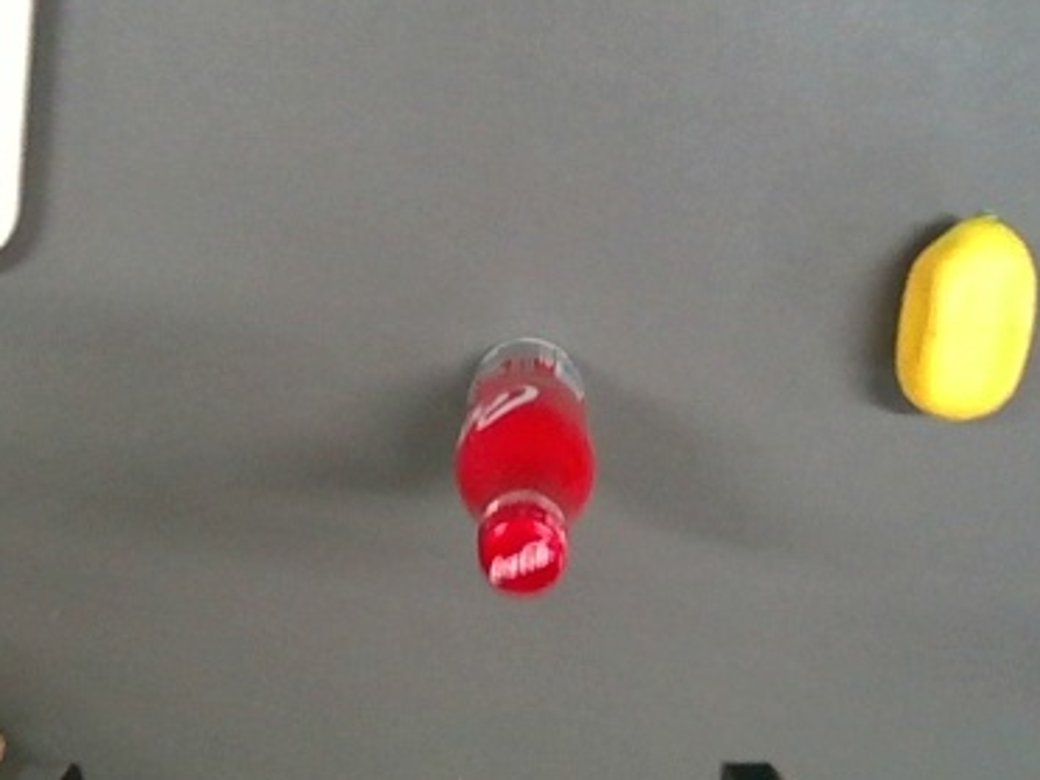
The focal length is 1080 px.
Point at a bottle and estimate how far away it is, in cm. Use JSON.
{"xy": [521, 443], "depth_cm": 37.8}
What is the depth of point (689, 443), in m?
0.506
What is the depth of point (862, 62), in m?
0.453
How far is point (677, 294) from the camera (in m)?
0.486
